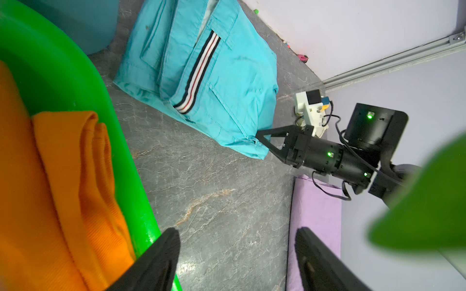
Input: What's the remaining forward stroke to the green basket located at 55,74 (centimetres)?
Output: Moving straight along its axis, the tool tip reaches the level of the green basket located at 55,74 after 5.7 centimetres.
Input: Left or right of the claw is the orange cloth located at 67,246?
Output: The lateral correction needed for the orange cloth located at 67,246 is to the left.
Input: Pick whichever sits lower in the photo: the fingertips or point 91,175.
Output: The fingertips are lower in the photo.
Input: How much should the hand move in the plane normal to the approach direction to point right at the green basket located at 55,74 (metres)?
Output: The sideways and vertical offset from the gripper's axis to the green basket located at 55,74 is 0.122 metres to the left and 0.077 metres up.
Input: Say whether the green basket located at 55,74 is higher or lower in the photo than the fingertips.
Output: The green basket located at 55,74 is higher in the photo.
